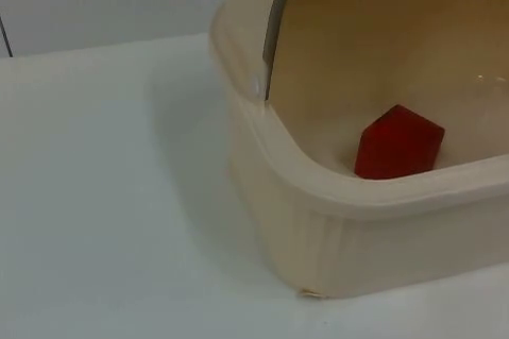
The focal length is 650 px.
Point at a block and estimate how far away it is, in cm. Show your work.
Location: (400, 141)
Edges: (362, 136), (436, 156)
Apparent span = sqrt((436 - 362)**2 + (156 - 136)**2) = 77 px
True span ~ 6.5 cm
Depth = focal length * true span / apparent span = 650 * 6.5 / 77 = 54.9 cm
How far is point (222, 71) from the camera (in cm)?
48.2
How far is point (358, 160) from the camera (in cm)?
58.3
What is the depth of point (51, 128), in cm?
64.6
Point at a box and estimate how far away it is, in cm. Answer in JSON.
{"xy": [360, 233], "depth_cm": 43.9}
